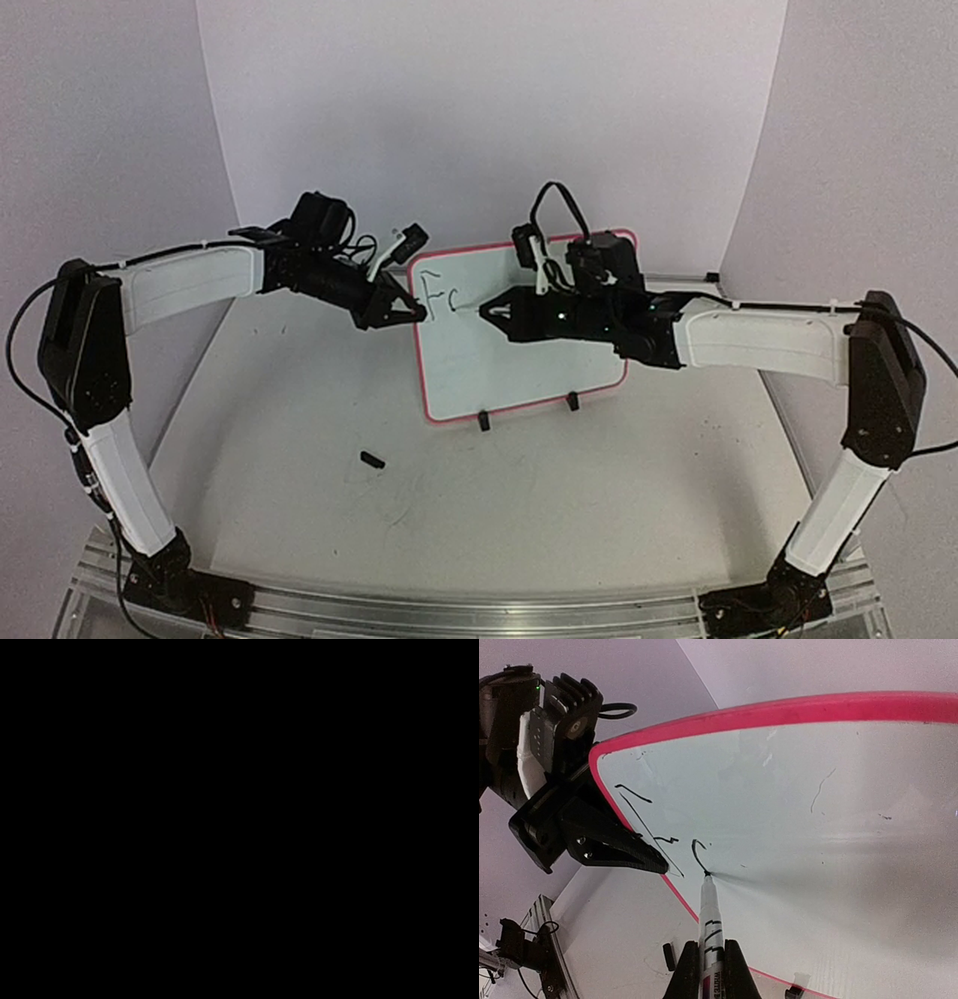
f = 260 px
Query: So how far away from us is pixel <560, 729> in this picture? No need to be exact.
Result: 105 mm
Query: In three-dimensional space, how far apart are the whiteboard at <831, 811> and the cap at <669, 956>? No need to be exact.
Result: 345 mm
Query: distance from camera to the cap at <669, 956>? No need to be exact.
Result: 338 mm
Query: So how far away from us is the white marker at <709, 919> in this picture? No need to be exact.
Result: 101 mm
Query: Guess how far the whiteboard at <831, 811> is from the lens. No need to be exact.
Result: 75 mm
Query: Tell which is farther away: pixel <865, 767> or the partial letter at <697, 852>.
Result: the partial letter at <697, 852>
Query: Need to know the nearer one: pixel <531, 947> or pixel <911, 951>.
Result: pixel <911, 951>
